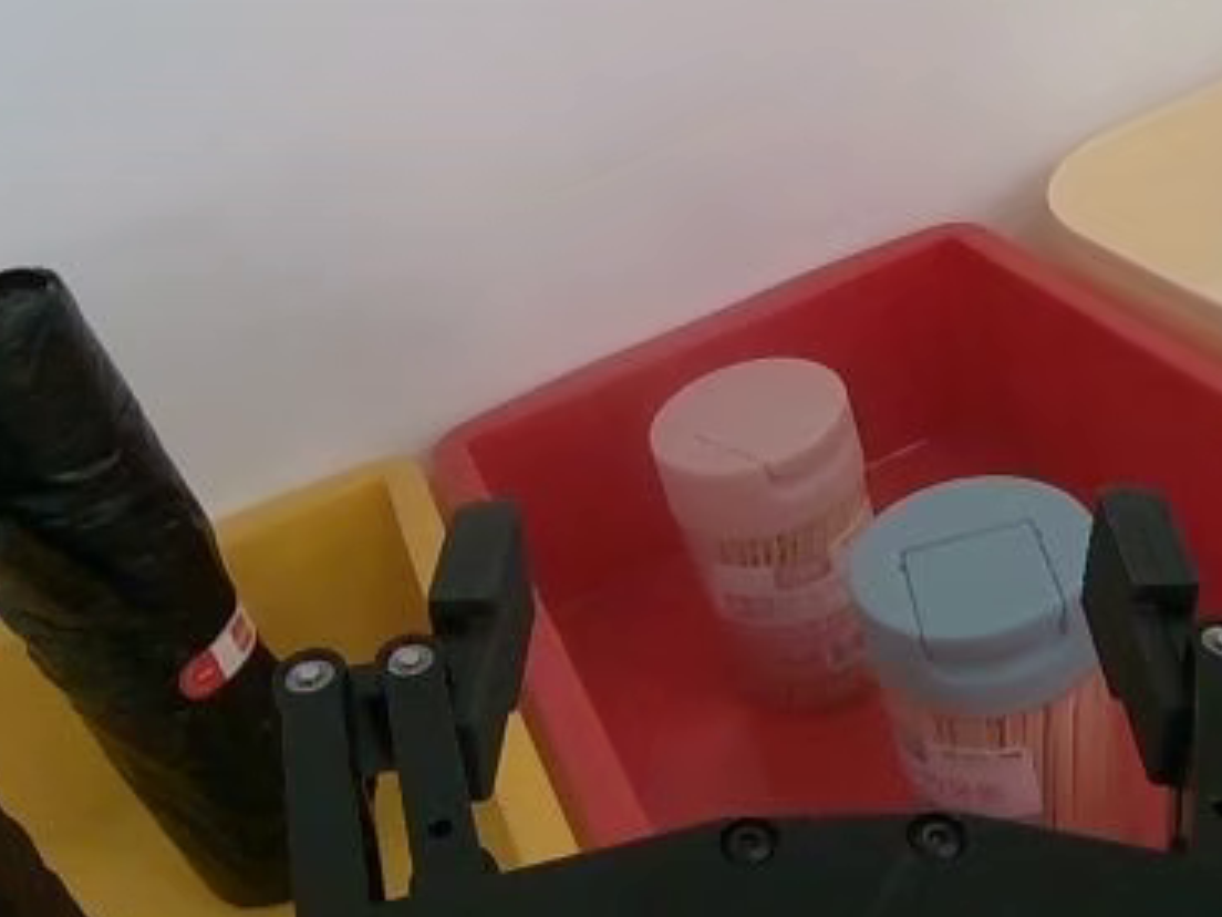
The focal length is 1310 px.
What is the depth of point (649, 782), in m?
0.339
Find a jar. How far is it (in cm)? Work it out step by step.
Location: (808, 589)
Opposite edges: (735, 368), (817, 693)
Apparent size = sqrt((817 - 735)^2 + (693 - 368)^2) = 335 px
True size: about 8.8 cm
Distance from the camera = focal length * true size / apparent size = 1310 * 8.8 / 335 = 34.4 cm
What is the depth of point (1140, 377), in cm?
33.5
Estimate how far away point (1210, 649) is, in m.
0.149
